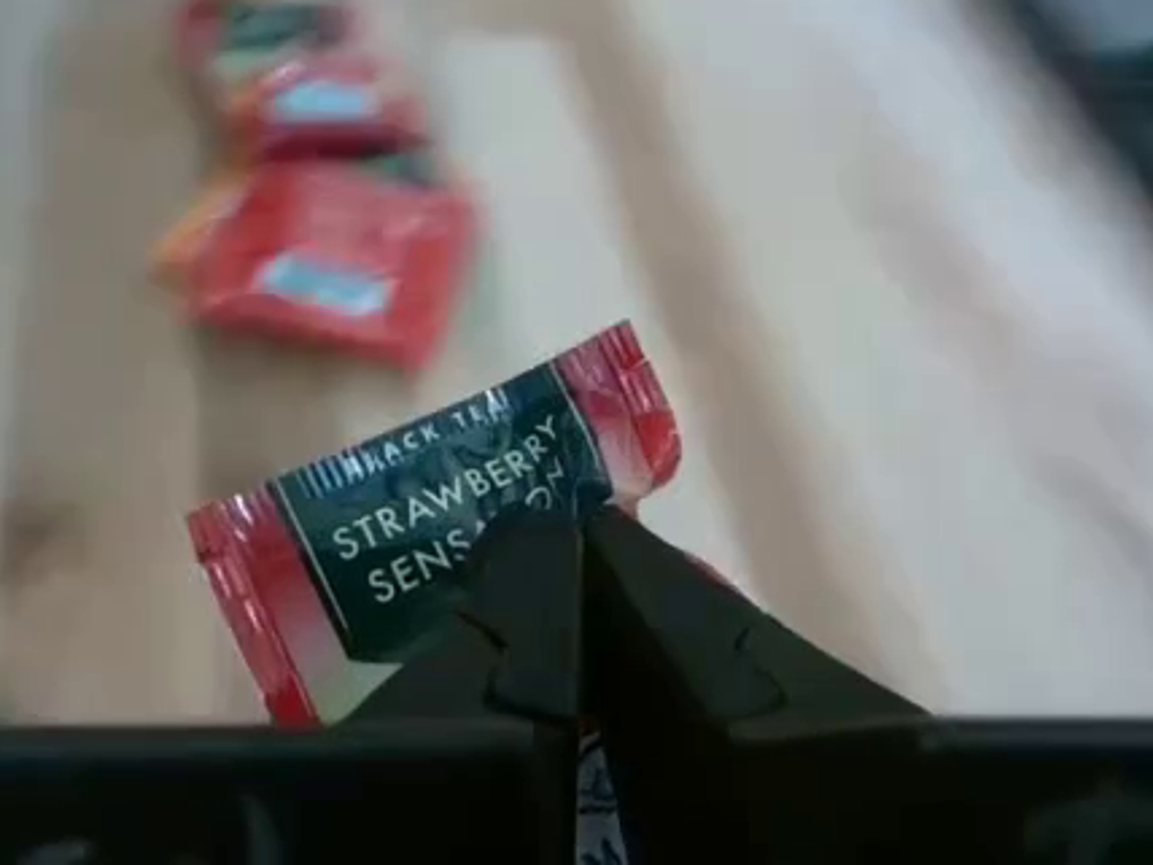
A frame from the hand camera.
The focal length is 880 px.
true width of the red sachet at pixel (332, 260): 3 inches
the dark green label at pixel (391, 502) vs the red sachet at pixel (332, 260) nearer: the dark green label
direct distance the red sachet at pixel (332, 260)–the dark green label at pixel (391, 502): 5 inches
